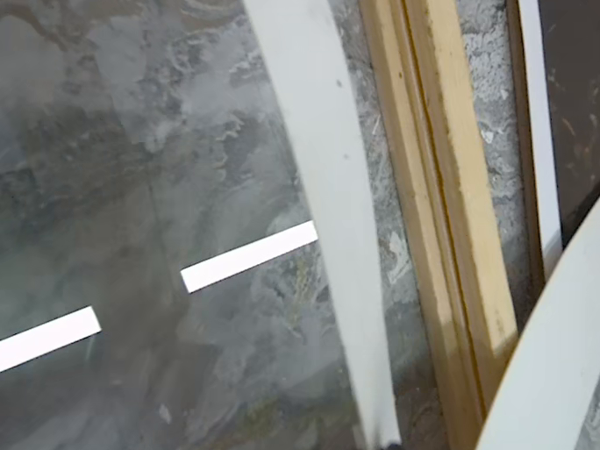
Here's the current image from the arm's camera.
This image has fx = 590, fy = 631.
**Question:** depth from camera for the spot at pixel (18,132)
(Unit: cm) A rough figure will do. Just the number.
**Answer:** 12

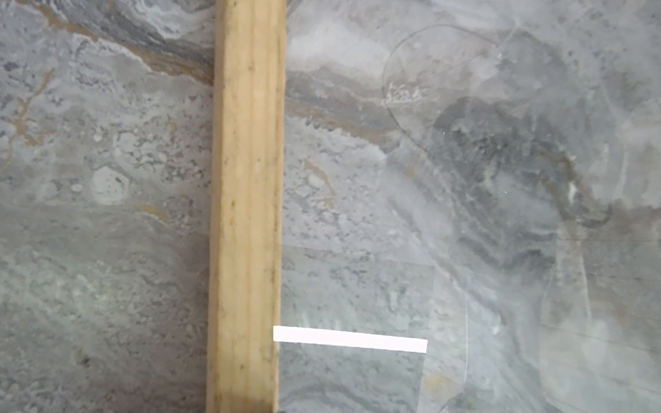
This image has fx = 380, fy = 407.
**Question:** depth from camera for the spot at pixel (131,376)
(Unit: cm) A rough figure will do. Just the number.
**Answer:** 10

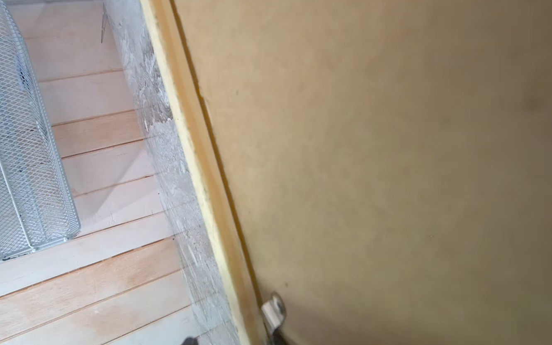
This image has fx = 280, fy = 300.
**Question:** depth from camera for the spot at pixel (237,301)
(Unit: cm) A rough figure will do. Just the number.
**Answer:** 10

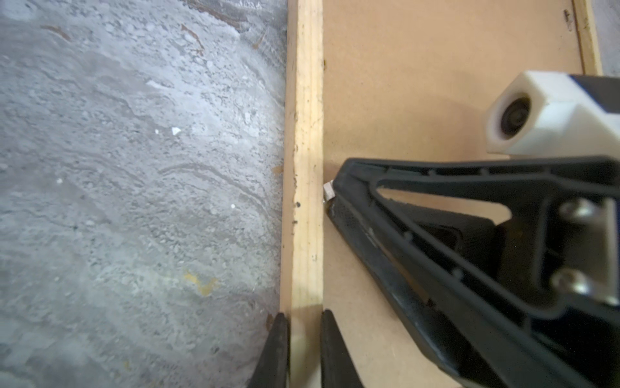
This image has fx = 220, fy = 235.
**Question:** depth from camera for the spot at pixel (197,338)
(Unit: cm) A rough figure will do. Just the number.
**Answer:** 10

